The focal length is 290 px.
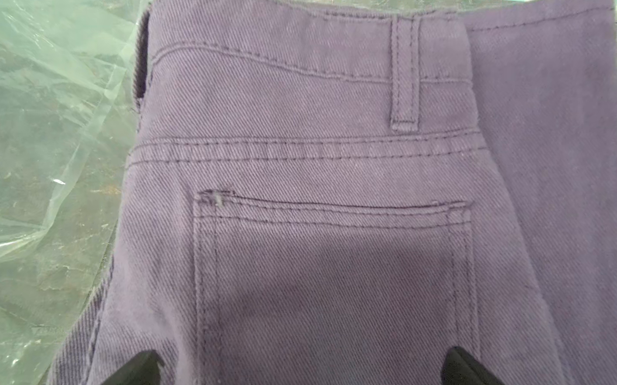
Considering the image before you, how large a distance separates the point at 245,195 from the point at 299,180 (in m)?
0.026

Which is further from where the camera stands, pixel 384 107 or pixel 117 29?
pixel 117 29

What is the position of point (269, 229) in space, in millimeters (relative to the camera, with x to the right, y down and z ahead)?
(-18, 16, 131)

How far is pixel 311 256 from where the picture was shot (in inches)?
5.14

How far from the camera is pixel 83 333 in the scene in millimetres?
130

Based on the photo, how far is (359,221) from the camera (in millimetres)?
137

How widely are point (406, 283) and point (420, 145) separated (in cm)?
6.2

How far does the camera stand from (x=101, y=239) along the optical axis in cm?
30.1

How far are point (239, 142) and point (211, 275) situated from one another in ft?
0.184

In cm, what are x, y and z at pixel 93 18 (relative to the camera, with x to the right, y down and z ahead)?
(-31.1, -23.4, 42.6)

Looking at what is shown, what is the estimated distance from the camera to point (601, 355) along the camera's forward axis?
124 mm

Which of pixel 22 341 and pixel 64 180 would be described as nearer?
pixel 22 341

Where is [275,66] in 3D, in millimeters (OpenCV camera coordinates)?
(-15, -54, 138)

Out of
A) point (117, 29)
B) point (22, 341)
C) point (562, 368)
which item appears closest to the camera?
point (562, 368)

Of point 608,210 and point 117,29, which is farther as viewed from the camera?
point 117,29

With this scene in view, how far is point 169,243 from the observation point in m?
0.123

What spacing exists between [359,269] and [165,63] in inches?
4.87

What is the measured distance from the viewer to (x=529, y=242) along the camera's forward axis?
0.138 m

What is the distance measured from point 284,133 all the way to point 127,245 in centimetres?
8.3

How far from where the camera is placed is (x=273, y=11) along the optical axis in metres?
0.140

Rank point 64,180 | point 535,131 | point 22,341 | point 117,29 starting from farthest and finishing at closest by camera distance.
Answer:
point 117,29 > point 64,180 > point 22,341 > point 535,131

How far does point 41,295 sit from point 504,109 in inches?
16.11

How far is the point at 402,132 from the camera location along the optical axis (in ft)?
0.476
